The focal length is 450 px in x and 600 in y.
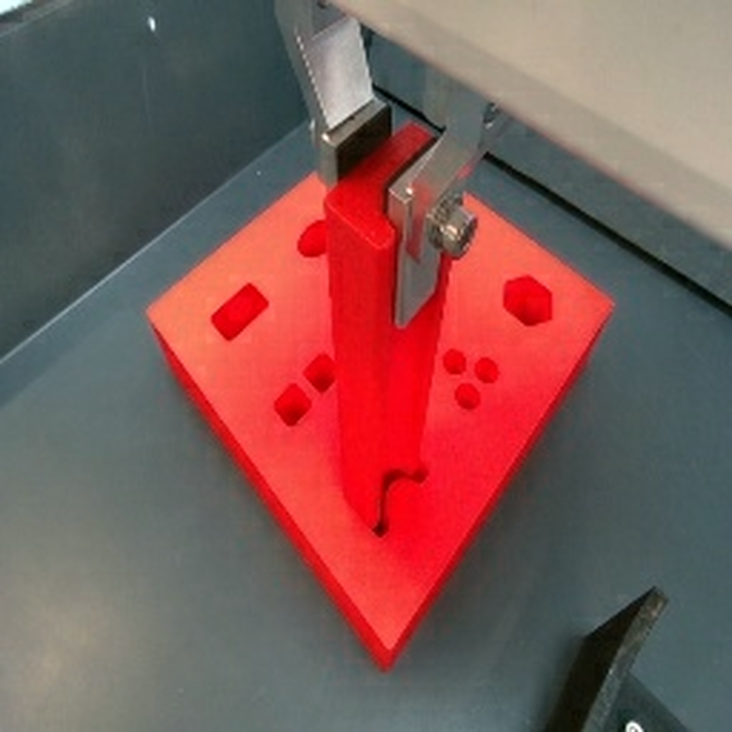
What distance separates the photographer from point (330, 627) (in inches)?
10.08

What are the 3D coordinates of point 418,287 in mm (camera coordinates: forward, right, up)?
(138, 19, 18)

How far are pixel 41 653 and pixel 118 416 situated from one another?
0.119 meters

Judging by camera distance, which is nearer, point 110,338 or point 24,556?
point 24,556

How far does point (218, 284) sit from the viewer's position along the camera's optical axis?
0.311m

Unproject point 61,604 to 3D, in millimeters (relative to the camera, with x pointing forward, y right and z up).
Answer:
(263, -176, -107)

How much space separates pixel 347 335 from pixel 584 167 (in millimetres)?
338

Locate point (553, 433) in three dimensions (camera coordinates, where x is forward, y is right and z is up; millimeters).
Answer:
(311, 137, -35)

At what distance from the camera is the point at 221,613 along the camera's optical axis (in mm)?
260

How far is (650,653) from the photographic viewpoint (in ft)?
0.811

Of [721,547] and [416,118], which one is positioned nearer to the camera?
[721,547]

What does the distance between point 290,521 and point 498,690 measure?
13.3 cm

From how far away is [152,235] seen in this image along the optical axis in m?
0.406

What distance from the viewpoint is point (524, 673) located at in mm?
244

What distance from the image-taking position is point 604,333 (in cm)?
35.0

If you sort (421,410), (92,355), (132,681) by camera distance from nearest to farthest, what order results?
(421,410), (132,681), (92,355)

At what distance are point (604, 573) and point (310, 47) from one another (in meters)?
0.272

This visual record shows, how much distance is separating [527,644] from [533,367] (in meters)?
0.121

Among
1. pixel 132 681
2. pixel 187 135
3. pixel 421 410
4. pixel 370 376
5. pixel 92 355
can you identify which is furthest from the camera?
pixel 187 135

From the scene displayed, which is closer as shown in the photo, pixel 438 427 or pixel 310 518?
pixel 310 518

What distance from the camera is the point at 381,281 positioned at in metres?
0.128

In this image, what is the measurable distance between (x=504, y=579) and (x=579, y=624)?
0.144 feet

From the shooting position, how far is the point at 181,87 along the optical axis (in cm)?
38.3
